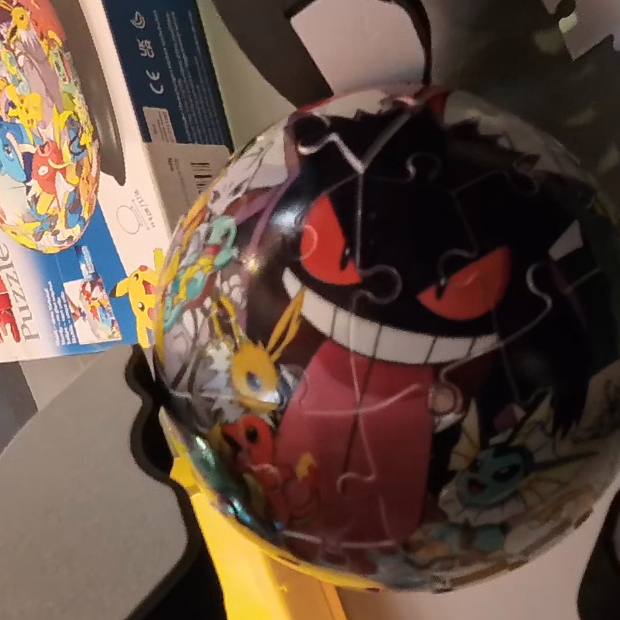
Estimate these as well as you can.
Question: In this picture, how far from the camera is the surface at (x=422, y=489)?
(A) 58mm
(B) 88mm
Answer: B

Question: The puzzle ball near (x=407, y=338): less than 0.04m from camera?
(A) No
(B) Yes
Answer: A

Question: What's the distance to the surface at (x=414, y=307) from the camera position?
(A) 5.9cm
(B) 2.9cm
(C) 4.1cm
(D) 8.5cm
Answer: D

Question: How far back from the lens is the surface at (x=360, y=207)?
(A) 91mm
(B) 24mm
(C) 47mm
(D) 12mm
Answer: A

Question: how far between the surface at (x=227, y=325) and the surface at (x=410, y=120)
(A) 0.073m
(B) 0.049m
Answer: B

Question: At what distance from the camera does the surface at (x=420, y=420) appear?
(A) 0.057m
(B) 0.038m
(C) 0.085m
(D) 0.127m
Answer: C

